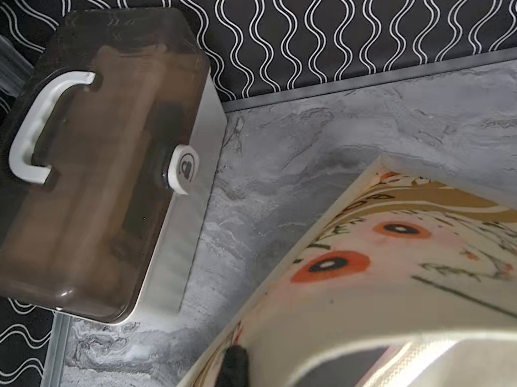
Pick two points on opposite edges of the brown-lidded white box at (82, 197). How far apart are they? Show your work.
Actual span: about 31.8 cm
Edge pixels: (47, 309), (142, 8)
Apparent span = sqrt((142 - 47)^2 + (309 - 8)^2) = 316 px
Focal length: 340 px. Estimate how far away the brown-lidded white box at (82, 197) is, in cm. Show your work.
Distance from the camera = focal length * actual span / apparent span = 340 * 31.8 / 316 = 34.2 cm
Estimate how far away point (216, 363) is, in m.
0.105
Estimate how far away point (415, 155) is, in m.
0.480
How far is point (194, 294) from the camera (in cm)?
46.5
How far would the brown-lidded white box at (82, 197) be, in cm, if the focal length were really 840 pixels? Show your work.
Distance from the camera = focal length * actual span / apparent span = 840 * 31.8 / 316 = 84.5 cm
